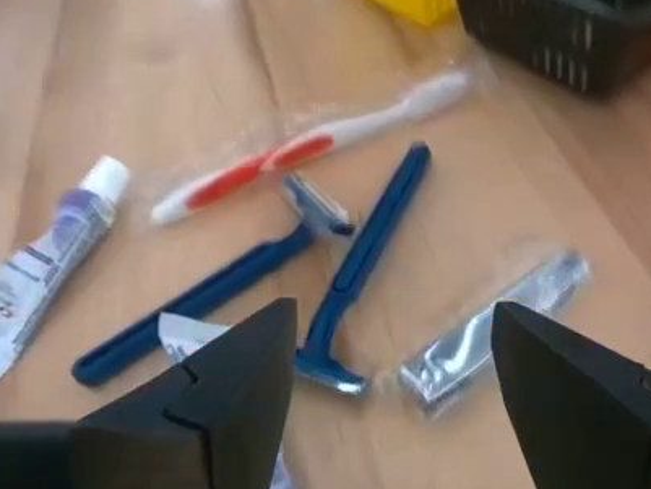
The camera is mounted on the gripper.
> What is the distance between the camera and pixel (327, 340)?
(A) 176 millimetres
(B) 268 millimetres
A
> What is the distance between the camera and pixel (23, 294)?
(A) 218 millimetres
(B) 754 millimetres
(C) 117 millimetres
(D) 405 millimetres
A
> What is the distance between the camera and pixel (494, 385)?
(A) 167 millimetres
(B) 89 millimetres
A
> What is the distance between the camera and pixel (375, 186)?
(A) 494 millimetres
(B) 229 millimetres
B
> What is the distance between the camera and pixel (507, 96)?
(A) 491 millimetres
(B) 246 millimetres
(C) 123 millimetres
B
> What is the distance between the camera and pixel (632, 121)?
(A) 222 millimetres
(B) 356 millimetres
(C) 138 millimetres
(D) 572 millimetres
A
